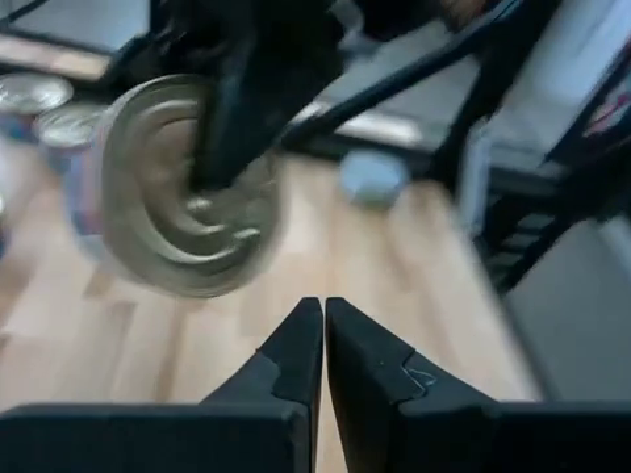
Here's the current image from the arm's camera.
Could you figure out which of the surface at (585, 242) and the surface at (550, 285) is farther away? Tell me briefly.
It's the surface at (585, 242).
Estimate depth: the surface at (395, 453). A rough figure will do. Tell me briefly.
It's 2 inches away.
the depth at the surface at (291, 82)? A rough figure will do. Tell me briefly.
That's 7 inches.
